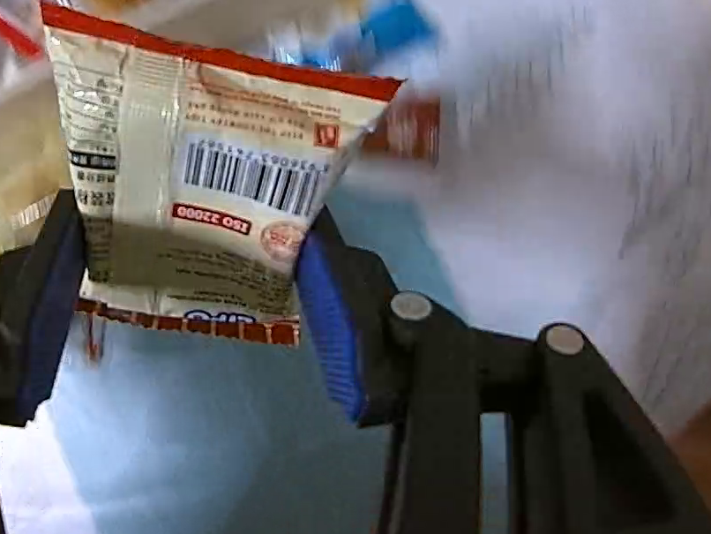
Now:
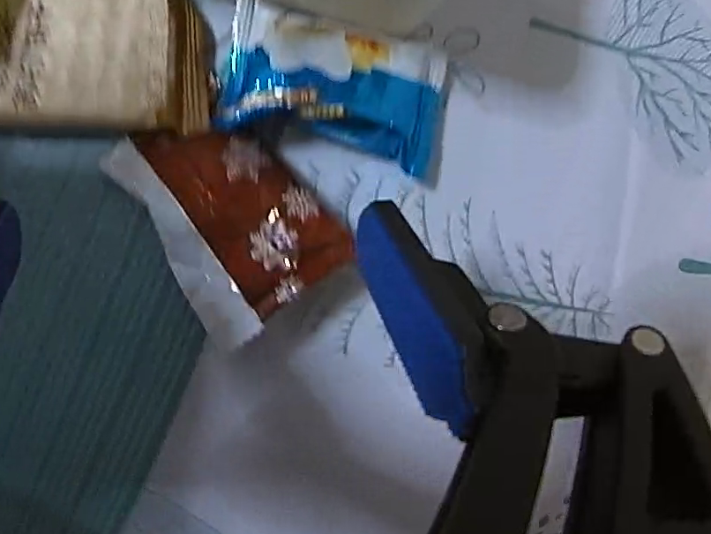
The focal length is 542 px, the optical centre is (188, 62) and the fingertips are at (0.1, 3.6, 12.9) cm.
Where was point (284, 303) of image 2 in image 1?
[434, 145]
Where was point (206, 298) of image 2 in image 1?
[399, 183]
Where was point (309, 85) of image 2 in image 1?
[348, 44]
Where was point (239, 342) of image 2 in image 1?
[437, 185]
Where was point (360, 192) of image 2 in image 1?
[416, 73]
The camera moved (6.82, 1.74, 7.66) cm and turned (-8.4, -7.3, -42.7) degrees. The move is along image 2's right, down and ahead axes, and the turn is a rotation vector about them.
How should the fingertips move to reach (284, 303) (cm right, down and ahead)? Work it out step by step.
In image 1: (434, 145)
Lens distortion: too large to triangulate
Depth by eye ≈ 15.6 cm
Right of the camera ≈ 3.0 cm
Down from the camera ≈ 7.5 cm
Offset = (right, down, depth) − fingertips = (3.0, 7.5, 15.6) − (0.1, 3.6, 12.9) = (2.9, 3.9, 2.7) cm
Between the fingers? no
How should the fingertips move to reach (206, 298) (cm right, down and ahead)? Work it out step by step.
In image 1: (399, 183)
Lens distortion: significant, but it mostly cancels in the depth
Corrected for the turn = (399, 183) rotated by (8.4, 7.3, 42.7) degrees = (352, 247)
Parallax in x = 352 − 206 = 146 px
Pixels from centre = 352 − 188 = 164 px
Depth = (focal length × move right − pixels from centre × move ahead) / parallax = (542 × 6.82 − 164 × 7.66) / 146 = (3696.44 − 1256.24) / 146 = 2440.2 / 146 = 16.7 cm
Right of the camera ≈ 0.6 cm
Down from the camera ≈ 7.8 cm
Offset = (right, down, depth) − fingertips = (0.6, 7.8, 16.7) − (0.1, 3.6, 12.9) = (0.5, 4.2, 3.8) cm
Between the fingers? no
